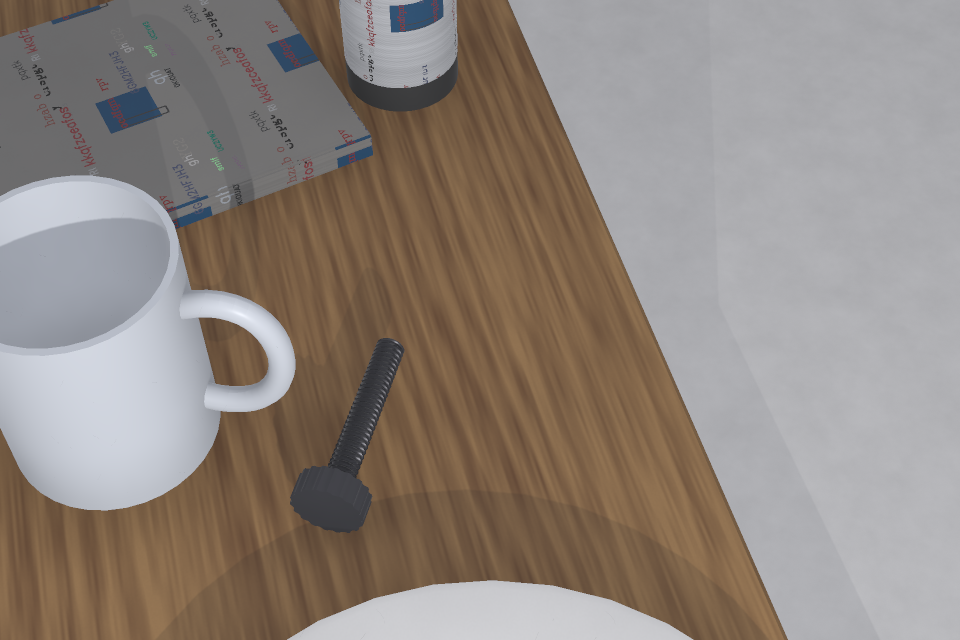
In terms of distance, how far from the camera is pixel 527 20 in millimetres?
2111

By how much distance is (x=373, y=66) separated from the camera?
668mm

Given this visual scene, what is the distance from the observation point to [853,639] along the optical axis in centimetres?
150.0

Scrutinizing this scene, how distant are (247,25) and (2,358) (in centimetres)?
28.0

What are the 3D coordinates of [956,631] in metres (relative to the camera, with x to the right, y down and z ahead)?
(0.495, 0.324, 1.505)

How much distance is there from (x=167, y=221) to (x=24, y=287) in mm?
78

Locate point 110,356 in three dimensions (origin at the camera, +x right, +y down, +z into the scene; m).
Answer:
(-0.124, 0.012, 0.486)

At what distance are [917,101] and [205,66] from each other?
1.512 metres

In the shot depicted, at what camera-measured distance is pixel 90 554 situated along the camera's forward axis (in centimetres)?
54.0

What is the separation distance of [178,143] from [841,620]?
1.074 meters

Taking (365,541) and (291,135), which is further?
(291,135)

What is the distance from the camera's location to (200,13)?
0.713 meters

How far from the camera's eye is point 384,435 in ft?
1.878

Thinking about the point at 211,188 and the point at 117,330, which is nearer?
the point at 117,330

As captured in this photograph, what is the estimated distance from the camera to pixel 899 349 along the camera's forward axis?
1.733 meters

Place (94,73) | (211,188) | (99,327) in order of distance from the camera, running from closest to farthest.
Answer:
(99,327)
(211,188)
(94,73)

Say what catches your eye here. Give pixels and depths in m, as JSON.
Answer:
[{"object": "bolt", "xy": [337, 483], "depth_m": 0.527}]

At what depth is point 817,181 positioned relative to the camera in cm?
190.6
